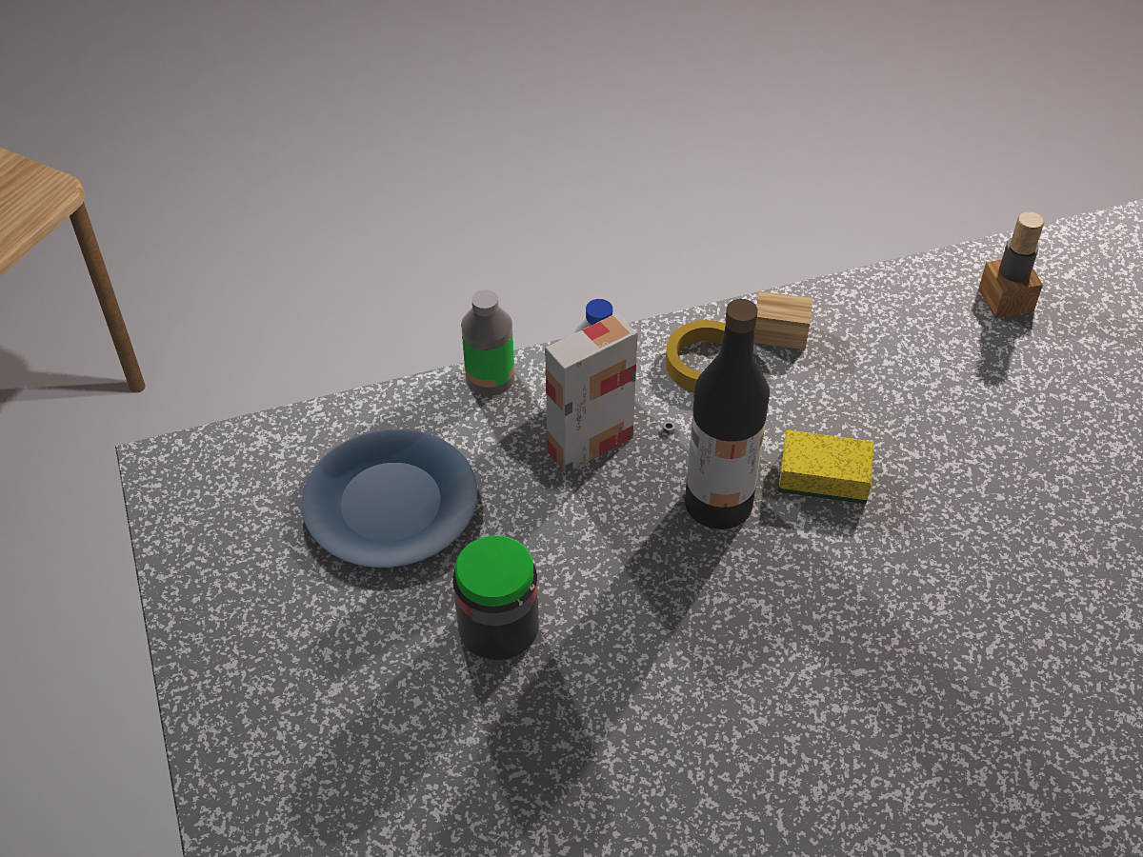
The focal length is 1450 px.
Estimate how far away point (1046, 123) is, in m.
3.09
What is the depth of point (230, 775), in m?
1.41
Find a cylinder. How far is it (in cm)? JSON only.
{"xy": [1016, 264], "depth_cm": 176.0}
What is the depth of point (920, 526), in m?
1.60
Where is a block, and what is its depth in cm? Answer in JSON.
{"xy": [783, 320], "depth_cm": 174.2}
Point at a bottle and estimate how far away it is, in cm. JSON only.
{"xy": [488, 346], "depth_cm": 166.0}
